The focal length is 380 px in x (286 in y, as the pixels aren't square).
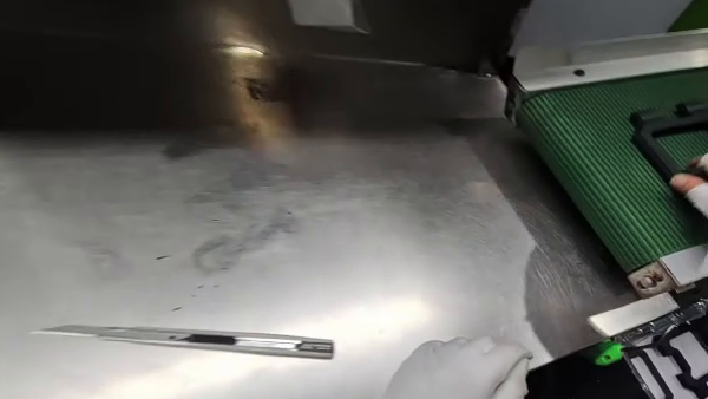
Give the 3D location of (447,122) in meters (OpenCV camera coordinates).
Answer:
(0.120, -0.140, 0.545)

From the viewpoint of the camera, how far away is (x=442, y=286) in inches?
14.20

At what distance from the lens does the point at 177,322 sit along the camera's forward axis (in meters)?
0.355

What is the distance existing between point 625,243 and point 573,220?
99 mm

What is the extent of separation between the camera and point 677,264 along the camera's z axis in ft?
0.894

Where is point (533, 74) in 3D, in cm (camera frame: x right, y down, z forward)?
(20.3, -20.4, 45.6)

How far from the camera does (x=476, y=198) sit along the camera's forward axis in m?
0.447

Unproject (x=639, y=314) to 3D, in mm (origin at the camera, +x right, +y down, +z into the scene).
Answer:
(293, 162, 331)

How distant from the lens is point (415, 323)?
335 mm

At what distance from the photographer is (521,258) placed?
0.382 meters

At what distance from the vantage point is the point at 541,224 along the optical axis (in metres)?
0.419

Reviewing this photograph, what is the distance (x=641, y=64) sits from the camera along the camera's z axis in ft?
1.445

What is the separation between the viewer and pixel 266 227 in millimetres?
413
